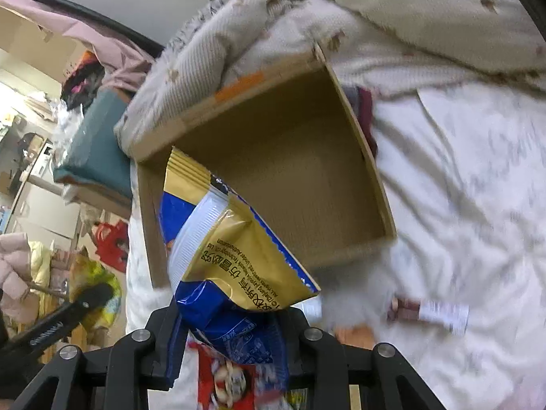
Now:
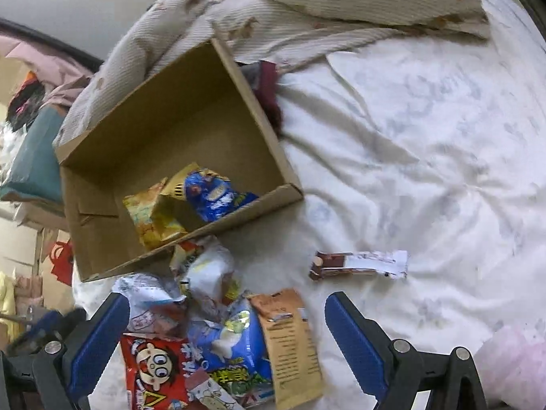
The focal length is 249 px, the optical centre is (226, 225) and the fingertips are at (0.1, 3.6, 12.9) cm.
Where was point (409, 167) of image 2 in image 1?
[484, 230]
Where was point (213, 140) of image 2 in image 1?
[304, 163]
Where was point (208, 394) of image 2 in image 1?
out of view
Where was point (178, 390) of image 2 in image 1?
[247, 407]
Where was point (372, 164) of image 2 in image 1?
[453, 219]
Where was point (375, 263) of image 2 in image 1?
[444, 315]
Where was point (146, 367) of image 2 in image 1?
[224, 384]
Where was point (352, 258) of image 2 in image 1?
[426, 307]
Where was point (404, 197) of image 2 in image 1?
[476, 259]
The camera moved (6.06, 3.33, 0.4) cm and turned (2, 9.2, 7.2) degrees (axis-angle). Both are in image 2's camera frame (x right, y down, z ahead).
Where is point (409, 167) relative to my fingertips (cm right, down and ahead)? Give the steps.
In image 1: (484, 230)
Lens distortion: large, but it mostly cancels out here
Corrected for the turn = (484, 230) rotated by (-2, -9.2, -7.2) degrees = (412, 212)
Parallax in y = 212 − 167 = 45 px
Pixels from centre = 212 − 225 = -13 px
Depth = (focal length × move down − pixels from centre × move ahead) ÷ parallax = (249 × 3.33 − (-13) × 0.4) ÷ 45 = (829.17 − (-5.2)) ÷ 45 = 834.37 ÷ 45 = 18.5 cm
Right of the camera ≈ 17.4 cm
Down from the camera ≈ -5.5 cm
Offset = (right, down, depth) − fingertips = (17.4, -5.5, 18.5) − (0.1, 3.6, 12.9) = (17.3, -9.1, 5.6) cm
Would the fingertips close on that exact spot? no
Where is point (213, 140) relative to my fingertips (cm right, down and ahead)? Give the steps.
In image 1: (304, 163)
Lens distortion: too large to triangulate
Depth by eye ≈ 31.5 cm
Right of the camera ≈ -1.8 cm
Down from the camera ≈ -11.2 cm
Offset = (right, down, depth) − fingertips = (-1.8, -11.2, 31.5) − (0.1, 3.6, 12.9) = (-1.9, -14.8, 18.6) cm
Would the fingertips close on that exact spot? no
